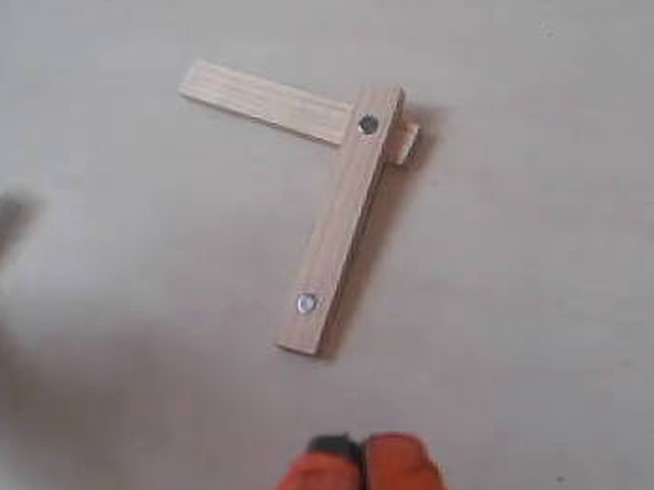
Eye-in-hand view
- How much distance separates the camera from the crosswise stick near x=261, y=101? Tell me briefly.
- Its depth is about 38.8 cm.
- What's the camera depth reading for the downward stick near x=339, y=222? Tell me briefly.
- Estimated at 34.8 cm.
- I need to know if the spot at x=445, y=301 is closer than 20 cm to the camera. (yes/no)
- No
